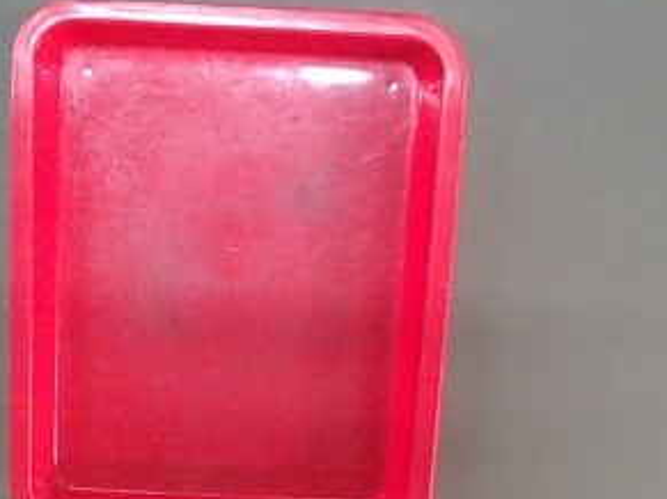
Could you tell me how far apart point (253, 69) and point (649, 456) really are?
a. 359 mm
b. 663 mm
a.
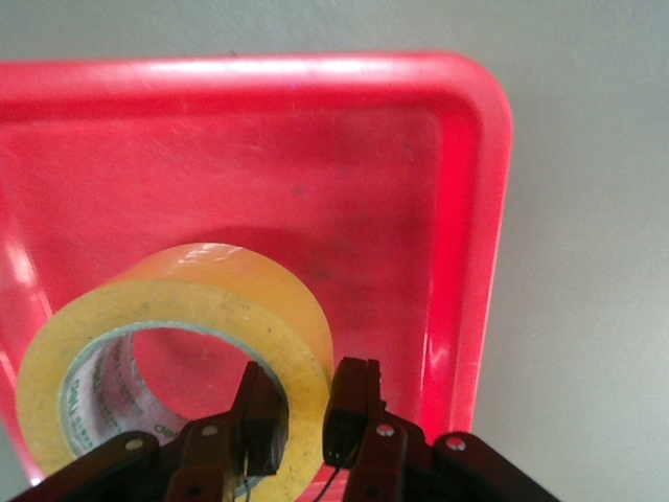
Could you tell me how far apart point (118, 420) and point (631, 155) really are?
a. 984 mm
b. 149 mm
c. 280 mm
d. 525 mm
c.
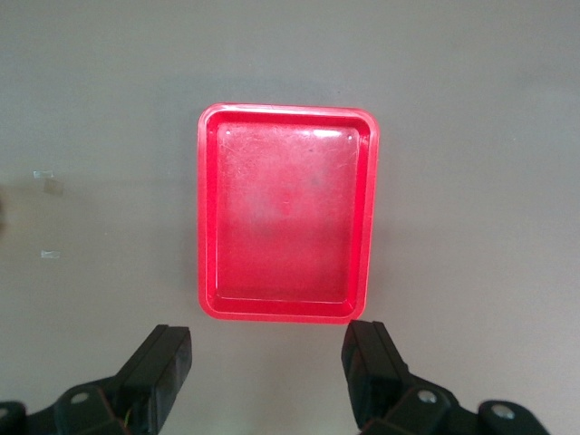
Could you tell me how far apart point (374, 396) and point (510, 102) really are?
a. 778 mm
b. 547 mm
b.
